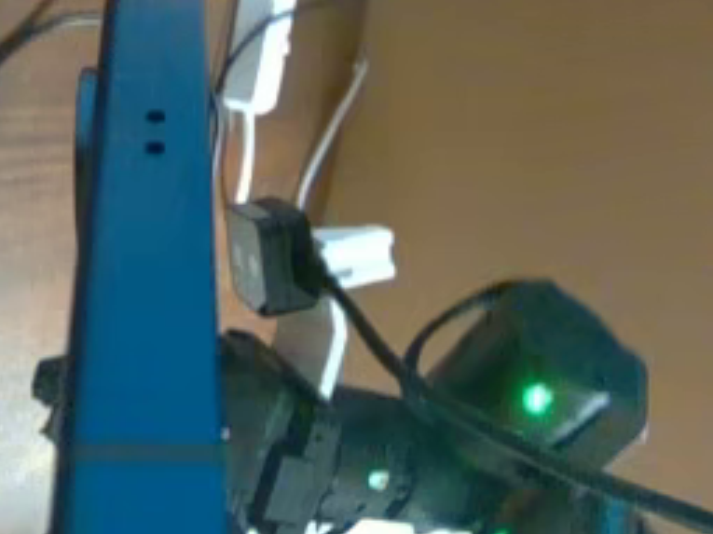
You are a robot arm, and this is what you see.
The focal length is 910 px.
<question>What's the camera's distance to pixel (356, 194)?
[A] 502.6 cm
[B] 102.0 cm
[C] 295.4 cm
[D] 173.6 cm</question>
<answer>B</answer>
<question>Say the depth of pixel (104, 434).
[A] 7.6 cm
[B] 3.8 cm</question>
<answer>A</answer>
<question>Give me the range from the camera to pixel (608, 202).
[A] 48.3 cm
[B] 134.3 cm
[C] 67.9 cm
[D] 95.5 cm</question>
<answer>D</answer>
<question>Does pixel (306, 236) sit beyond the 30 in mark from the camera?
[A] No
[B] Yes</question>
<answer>A</answer>
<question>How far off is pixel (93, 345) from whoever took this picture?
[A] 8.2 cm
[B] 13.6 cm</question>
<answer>A</answer>
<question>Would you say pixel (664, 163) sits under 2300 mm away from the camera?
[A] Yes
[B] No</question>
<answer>A</answer>
